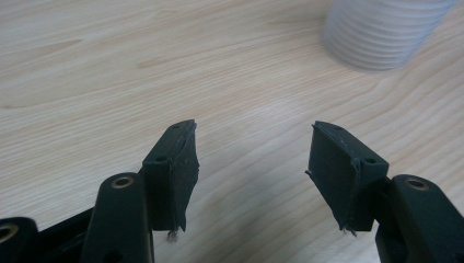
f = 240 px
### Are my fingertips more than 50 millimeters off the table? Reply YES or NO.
NO

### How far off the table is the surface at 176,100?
0 millimeters

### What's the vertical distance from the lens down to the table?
124 millimeters

